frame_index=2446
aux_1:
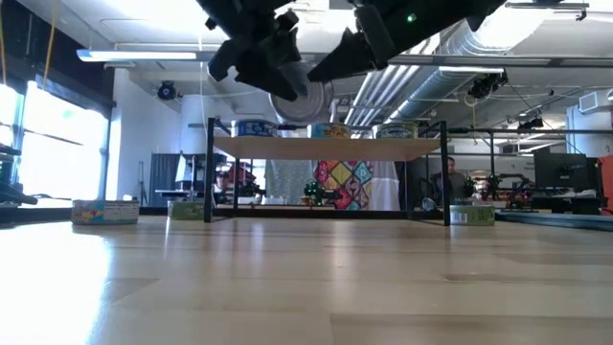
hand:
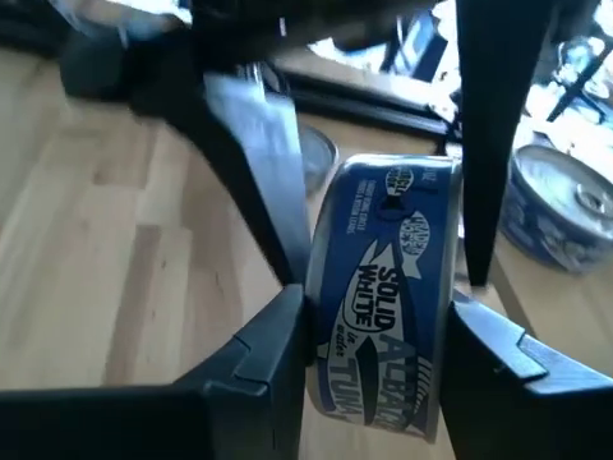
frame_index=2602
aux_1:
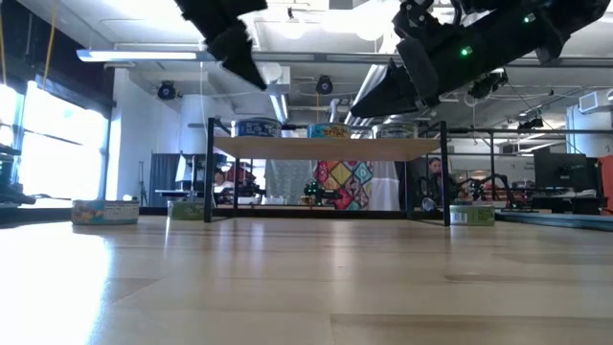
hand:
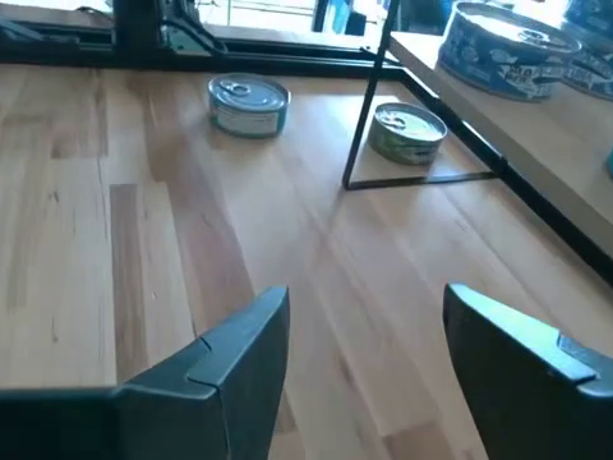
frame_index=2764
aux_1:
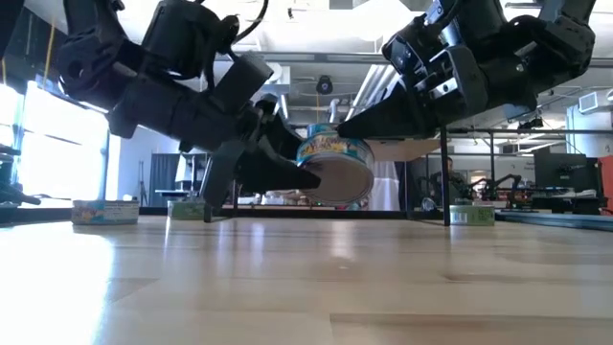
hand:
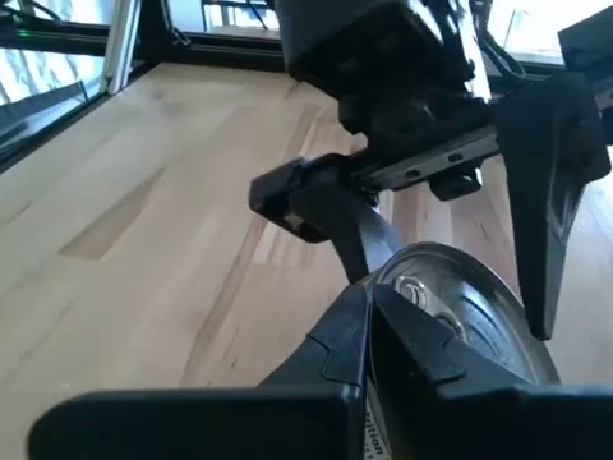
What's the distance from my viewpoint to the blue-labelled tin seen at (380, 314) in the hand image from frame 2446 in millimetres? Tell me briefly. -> Estimated at 91 millimetres.
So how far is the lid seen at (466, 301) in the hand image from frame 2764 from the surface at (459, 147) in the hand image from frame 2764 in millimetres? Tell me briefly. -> Around 65 millimetres, point to point.
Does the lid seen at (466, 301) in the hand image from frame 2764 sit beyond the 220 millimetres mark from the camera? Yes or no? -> No
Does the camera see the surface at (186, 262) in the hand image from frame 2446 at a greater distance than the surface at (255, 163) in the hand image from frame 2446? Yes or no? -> Yes
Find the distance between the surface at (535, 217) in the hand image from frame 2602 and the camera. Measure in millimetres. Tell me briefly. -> 432 millimetres, roughly.
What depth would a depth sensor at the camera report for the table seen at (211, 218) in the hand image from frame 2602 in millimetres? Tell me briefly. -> Somewhere near 342 millimetres.
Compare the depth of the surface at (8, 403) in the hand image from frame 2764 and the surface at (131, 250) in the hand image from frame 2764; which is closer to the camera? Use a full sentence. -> The surface at (8, 403) in the hand image from frame 2764 sits closer.
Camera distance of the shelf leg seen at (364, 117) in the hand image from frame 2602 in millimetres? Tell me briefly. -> Somewhere near 363 millimetres.
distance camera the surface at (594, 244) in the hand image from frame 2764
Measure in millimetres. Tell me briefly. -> 282 millimetres, roughly.
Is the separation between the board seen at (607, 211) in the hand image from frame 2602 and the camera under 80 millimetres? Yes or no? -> No
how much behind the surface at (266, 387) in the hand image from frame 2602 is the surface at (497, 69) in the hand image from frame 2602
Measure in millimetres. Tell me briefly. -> The gap is 162 millimetres.
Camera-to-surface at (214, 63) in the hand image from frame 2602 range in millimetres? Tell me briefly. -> Close to 534 millimetres.
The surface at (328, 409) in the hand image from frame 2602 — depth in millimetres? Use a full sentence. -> The surface at (328, 409) in the hand image from frame 2602 sits about 240 millimetres away.
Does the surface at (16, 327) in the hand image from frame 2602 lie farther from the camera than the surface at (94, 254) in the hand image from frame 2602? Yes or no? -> No
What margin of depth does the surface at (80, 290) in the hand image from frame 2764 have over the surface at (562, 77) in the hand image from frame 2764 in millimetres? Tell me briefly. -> Depth difference is 128 millimetres.
